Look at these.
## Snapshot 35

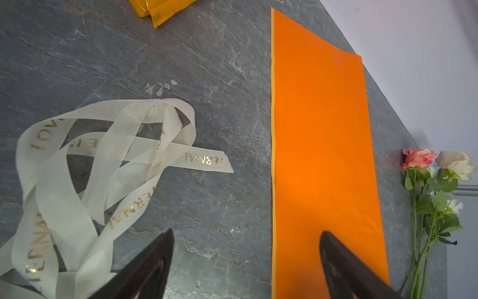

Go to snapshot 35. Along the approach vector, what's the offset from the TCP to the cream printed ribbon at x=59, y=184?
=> 0.051 m.
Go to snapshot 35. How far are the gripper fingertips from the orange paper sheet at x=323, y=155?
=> 0.284 m.
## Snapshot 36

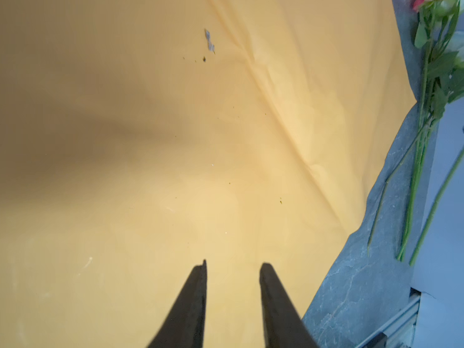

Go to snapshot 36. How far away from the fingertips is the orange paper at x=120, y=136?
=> 0.105 m.
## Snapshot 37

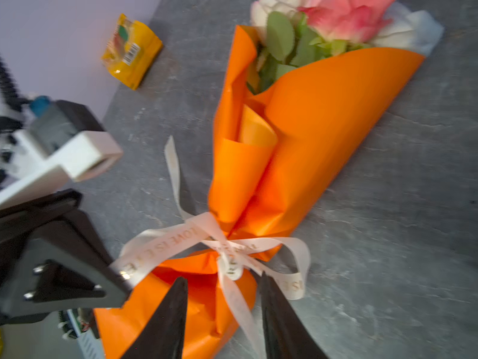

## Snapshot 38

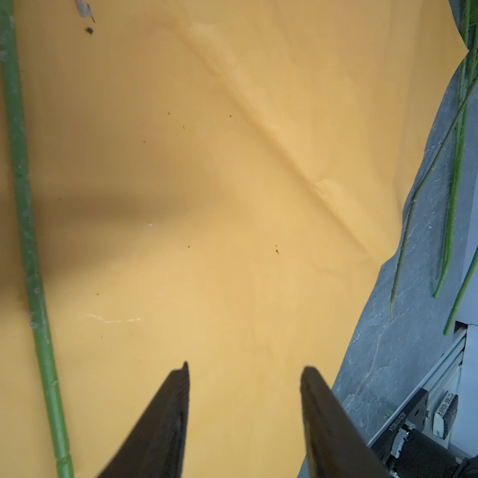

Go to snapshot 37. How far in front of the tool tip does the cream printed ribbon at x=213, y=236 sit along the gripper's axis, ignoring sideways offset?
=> 0.098 m.
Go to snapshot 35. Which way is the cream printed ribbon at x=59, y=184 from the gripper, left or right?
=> Left.
